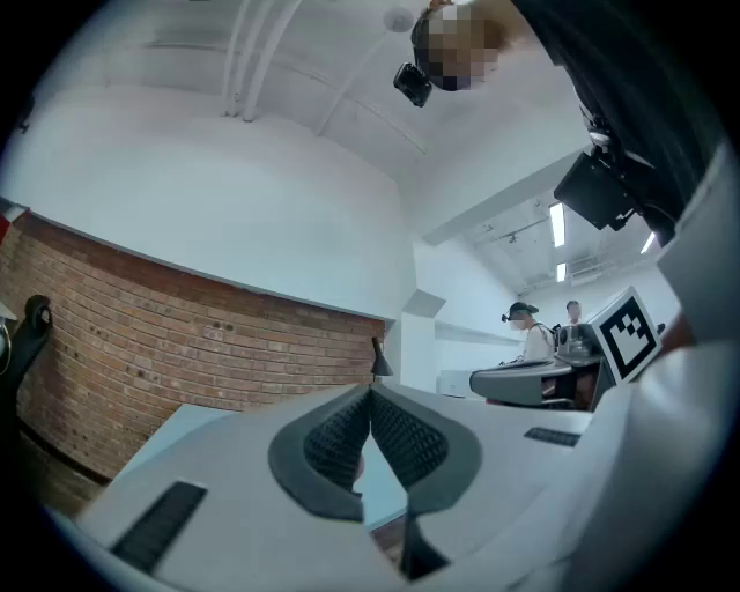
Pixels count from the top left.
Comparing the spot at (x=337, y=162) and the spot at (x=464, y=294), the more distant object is the spot at (x=464, y=294).
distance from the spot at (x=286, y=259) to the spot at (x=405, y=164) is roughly 1.76 metres
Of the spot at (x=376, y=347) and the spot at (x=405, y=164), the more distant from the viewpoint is the spot at (x=405, y=164).
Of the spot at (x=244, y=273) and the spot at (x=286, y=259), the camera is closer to the spot at (x=244, y=273).
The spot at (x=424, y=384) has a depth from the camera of 1.25 metres.
